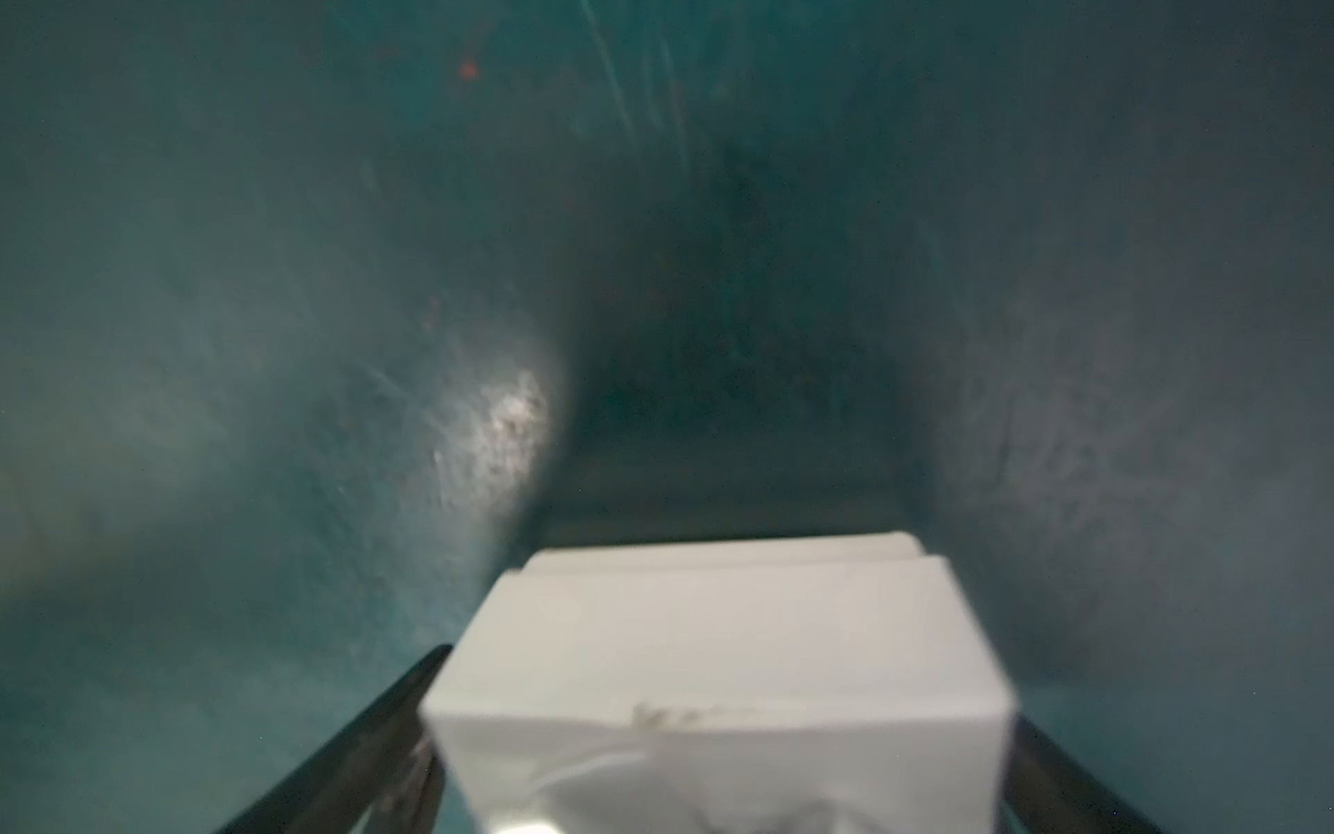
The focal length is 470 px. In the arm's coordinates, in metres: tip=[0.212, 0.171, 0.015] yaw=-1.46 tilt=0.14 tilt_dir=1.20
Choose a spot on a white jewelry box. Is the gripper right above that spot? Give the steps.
White jewelry box: at (721, 650)
Spot straight below the gripper: (686, 647)
Offset right in the image ≈ 0.008 m
Offset up in the image ≈ 0.026 m
Image right, in the arm's axes = (cos(yaw), sin(yaw)) = (cos(-1.46), sin(-1.46)) = (0.111, -0.994)
Image up, in the arm's axes = (-sin(yaw), cos(yaw)) = (0.994, 0.111)
Move = offset right × image right + offset up × image up = 0.008 × (0.111, -0.994) + 0.026 × (0.994, 0.111) = (0.027, -0.005) m
Goal = tip + move = (0.212, 0.171) + (0.027, -0.005) = (0.239, 0.166) m
Length of the move = √(0.027² + (-0.005)²) = 0.027 m
Lined up (within 0.02 m)? 0.027 ≥ 0.02, so no
